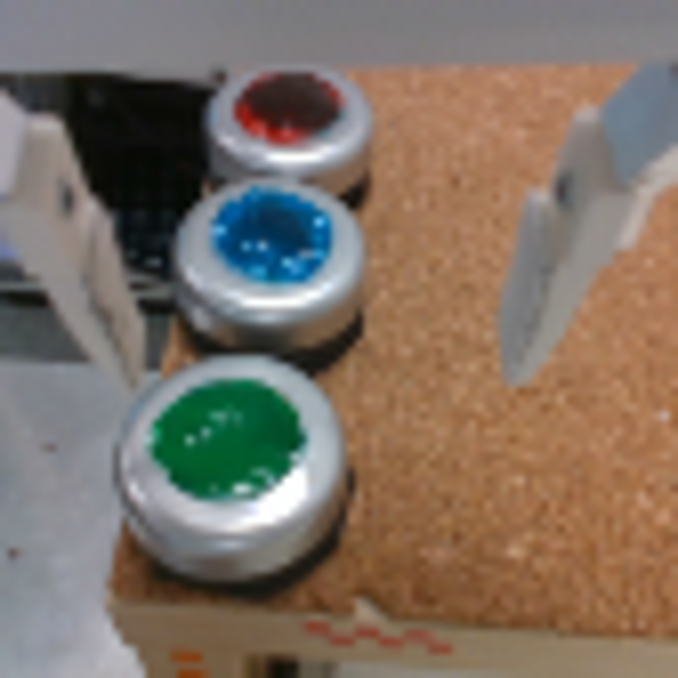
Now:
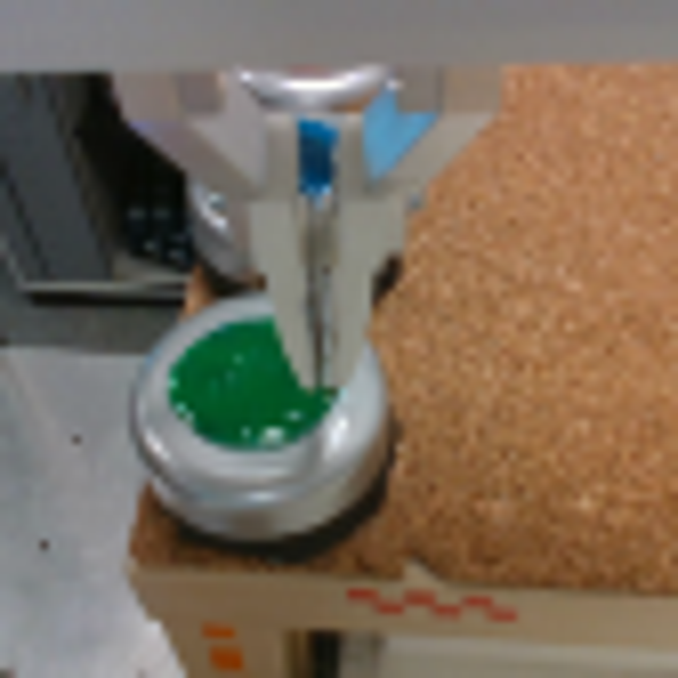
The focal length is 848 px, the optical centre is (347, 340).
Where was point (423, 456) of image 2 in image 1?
[375, 503]
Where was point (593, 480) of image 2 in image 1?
[523, 529]
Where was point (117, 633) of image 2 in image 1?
[84, 641]
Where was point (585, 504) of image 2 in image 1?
[515, 551]
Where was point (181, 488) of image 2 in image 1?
[157, 533]
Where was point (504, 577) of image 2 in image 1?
[442, 615]
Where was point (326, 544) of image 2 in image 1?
[286, 584]
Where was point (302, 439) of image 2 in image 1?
[268, 493]
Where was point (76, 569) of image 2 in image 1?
[47, 577]
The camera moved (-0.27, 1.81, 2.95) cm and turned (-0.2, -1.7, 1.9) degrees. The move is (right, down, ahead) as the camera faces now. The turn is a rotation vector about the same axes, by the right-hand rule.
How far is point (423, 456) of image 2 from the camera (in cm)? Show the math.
Match in image 1: (375, 503)
Lens distortion: small
With the camera's turn undone = (375, 503) rotated by (0.2, 1.7, -1.9) degrees = (406, 499)
Disparity in y = 499 - 456 = 43 px
Pixels from centre = 499 - 340 = 159 px
Depth = (focal length * move down - pixels from centre * move ahead) / disparity = (848 * 1.81 - 159 * 2.95) / 43 = (1534.88 - 469.05) / 43 = 1065.83 / 43 = 24.8 cm
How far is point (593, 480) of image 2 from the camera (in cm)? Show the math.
Match in image 1: (523, 529)
Lens distortion: small
With the camera's turn undone = (523, 529) rotated by (0.2, 1.7, -1.9) degrees = (555, 521)
Disparity in y = 521 - 480 = 41 px
Pixels from centre = 521 - 340 = 181 px
Depth = (focal length * move down - pixels from centre * move ahead) / disparity = (848 * 1.81 - 181 * 2.95) / 41 = (1534.88 - 533.95) / 41 = 1000.93 / 41 = 24.4 cm
